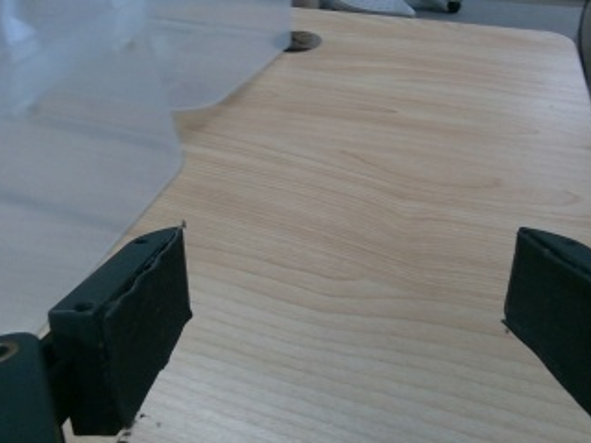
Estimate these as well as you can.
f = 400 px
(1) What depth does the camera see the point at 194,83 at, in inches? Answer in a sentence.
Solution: In this image, the depth of the point at 194,83 is roughly 11.5 in.
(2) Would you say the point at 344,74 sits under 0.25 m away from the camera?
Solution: No
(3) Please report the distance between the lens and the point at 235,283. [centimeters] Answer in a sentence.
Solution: Measured from the camera, the point at 235,283 is 19.5 cm away.
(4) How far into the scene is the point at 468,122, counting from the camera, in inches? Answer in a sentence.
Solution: The camera sees the point at 468,122 at a depth of 11.0 in.
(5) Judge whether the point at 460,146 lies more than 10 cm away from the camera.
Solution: Yes
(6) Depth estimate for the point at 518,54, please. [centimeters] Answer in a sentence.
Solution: From the lens, the point at 518,54 is about 34.7 cm away.
